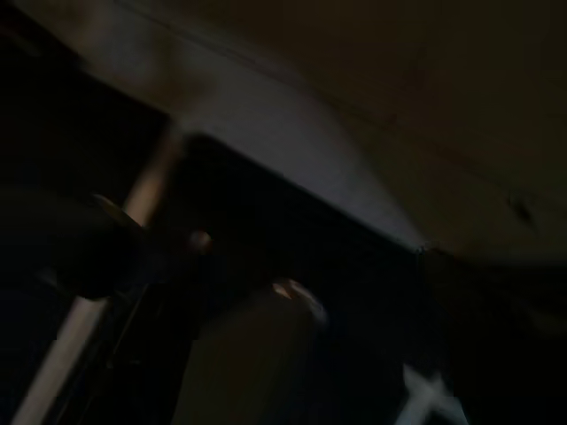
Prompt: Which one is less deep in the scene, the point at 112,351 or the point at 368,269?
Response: The point at 112,351

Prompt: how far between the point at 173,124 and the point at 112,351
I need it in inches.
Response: Approximately 29.4 inches

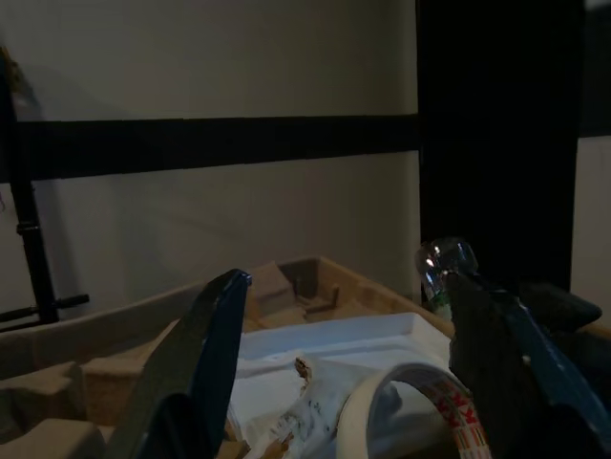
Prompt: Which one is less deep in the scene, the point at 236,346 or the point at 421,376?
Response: The point at 236,346

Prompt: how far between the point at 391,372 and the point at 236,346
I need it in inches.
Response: Approximately 4.0 inches

